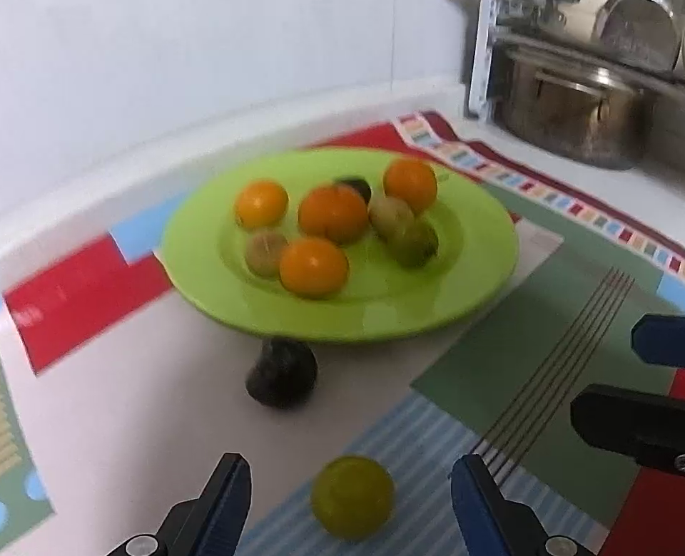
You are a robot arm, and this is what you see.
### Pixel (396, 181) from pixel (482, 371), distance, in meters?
Approximately 0.139 meters

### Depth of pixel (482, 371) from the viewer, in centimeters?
Approximately 19.4 centimeters

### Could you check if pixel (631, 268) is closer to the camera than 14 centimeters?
No

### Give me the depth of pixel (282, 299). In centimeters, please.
Approximately 21.7 centimeters

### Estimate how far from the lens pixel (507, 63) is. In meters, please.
Approximately 0.438 meters

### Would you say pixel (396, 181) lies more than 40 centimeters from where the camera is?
No

